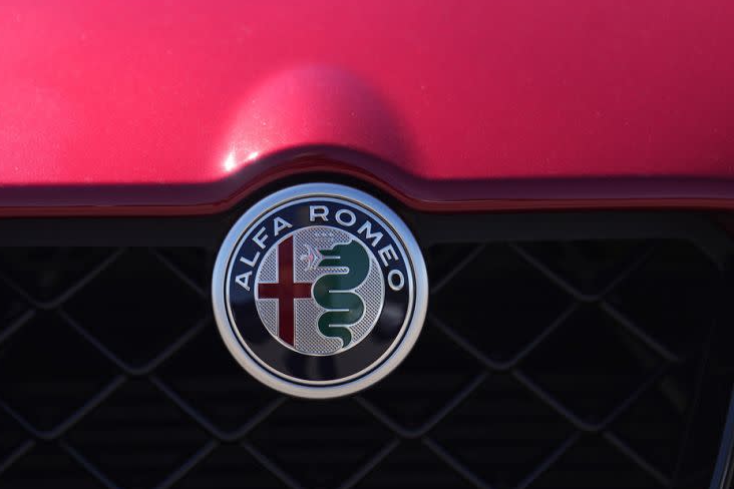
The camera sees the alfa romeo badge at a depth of 0.47 meters.
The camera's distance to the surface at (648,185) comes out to 0.48 meters.
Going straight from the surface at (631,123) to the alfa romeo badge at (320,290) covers 0.12 meters.
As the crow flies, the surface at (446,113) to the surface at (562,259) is 0.07 meters.
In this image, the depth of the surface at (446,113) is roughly 0.48 meters.
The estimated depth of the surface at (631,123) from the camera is 0.48 meters.
